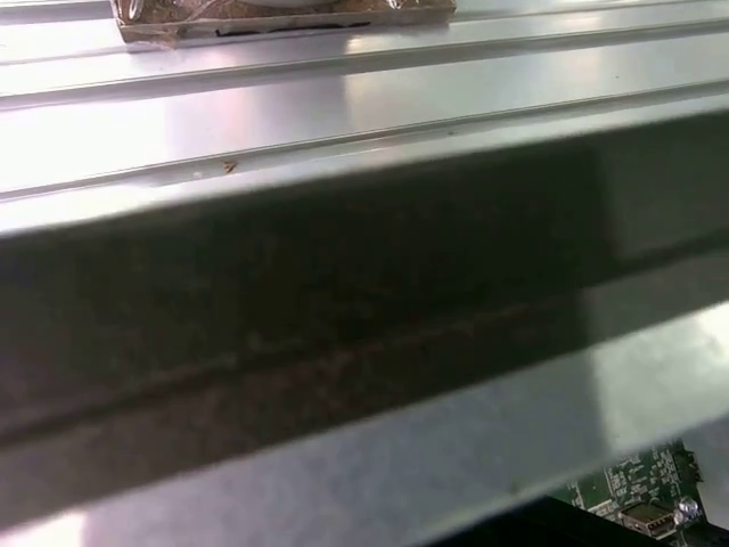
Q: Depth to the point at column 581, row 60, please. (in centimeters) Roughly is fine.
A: 23cm
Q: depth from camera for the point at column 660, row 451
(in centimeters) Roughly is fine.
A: 20cm
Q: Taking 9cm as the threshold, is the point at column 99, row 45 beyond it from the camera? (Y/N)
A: Y
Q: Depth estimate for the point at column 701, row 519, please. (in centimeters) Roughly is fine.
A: 20cm
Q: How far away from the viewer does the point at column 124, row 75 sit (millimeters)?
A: 187mm
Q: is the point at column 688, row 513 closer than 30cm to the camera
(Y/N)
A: Y
